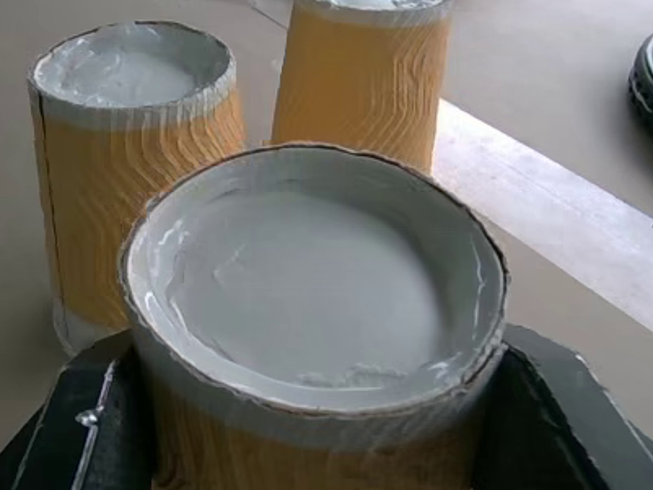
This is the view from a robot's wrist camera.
How far apart, point to point, are the spot at x=287, y=225 and the spot at x=204, y=368 in cm? Number only.
=> 3.0
Check whether the spot at x=179, y=184 lies at a greater depth than the spot at x=217, y=105. (yes/no)
=> no
Compute the norm of the vector from the spot at x=80, y=248 to the spot at x=227, y=282. Answer in cm. Number only.
=> 7.7
Measure how far the spot at x=179, y=184 and the spot at x=25, y=489 are from each other. Answer in cm. Number only.
=> 5.3
Say whether the spot at x=80, y=248 is located less than 8.2 cm from the camera that shot this. (yes/no)
=> no
At what distance from the camera does the spot at x=25, y=489 appear in cm? Number only.
=> 5.8
Tell me how far into the scene the spot at x=204, y=368 sits, measured from the camera. Answer in cm. Number only.
=> 7.2
